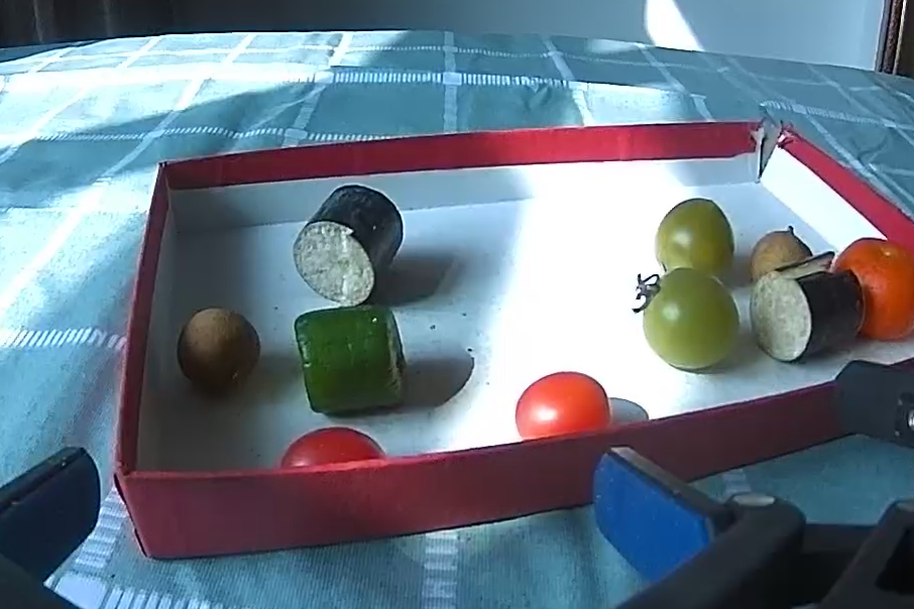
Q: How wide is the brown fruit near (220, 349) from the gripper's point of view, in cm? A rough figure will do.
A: About 3 centimeters across.
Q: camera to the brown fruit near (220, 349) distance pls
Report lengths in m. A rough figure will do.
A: 0.23 meters or so.
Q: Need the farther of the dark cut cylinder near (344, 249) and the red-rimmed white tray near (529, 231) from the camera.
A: The red-rimmed white tray is further.
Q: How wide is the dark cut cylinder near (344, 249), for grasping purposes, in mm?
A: I'd estimate 33 millimeters.
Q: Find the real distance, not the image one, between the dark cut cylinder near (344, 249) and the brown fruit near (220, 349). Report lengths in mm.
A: My estimate is 62 millimeters.
